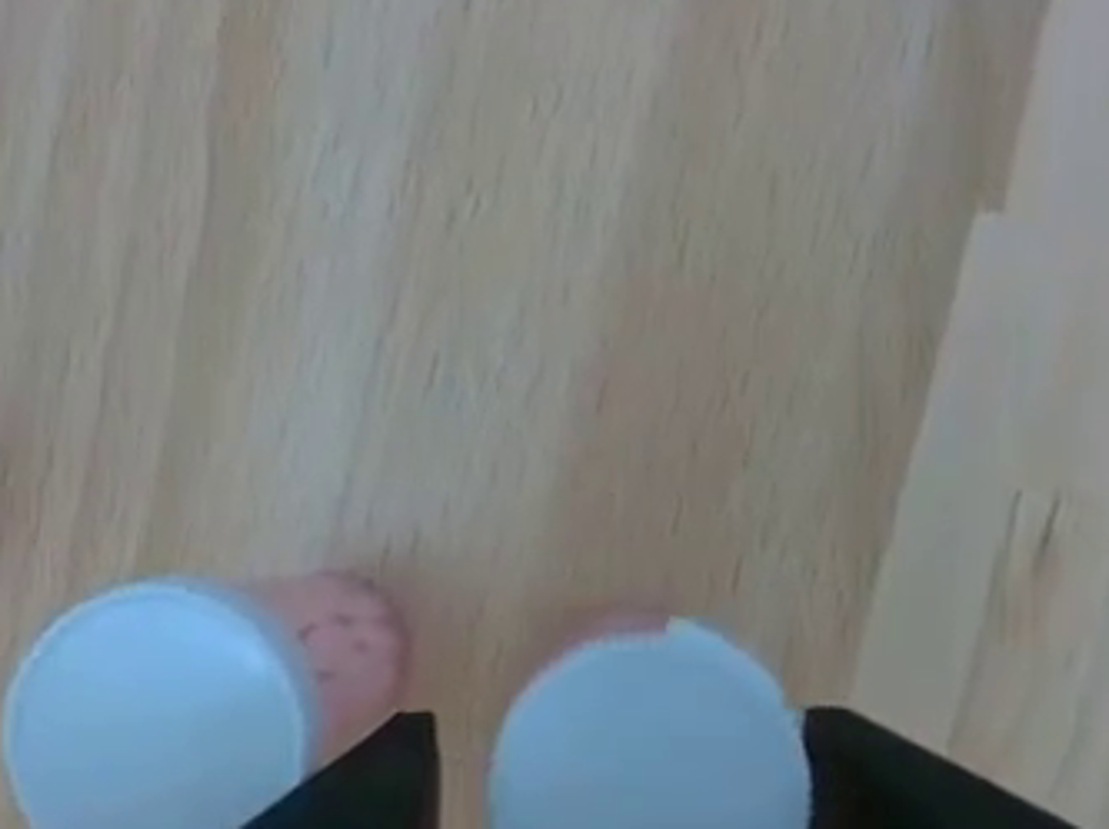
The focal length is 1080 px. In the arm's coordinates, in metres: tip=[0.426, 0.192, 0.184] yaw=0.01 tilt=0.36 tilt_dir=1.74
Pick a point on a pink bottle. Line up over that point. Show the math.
Pink bottle: at (651, 794)
Spot straight below the gripper: (620, 761)
Error right in the picture ≈ 0.001 m
Error up in the picture ≈ 0.001 m
Picture right, in the arm's axes = (cos(yaw), sin(yaw)) = (cos(0.01), sin(0.01)) = (1.000, 0.010)
Picture up, in the arm's axes = (-sin(yaw), cos(yaw)) = (-0.010, 1.000)
Move = error right · picture right + error up · picture up = 0.001 · (1.000, 0.010) + 0.001 · (-0.010, 1.000) = (0.001, 0.001) m
New position = tip + move = (0.426, 0.192) + (0.001, 0.001) = (0.427, 0.193) m
Distance to move = √(0.001² + 0.001²) = 0.001 m
Already lined up (within 0.02 m)? 0.001 < 0.02, so yes
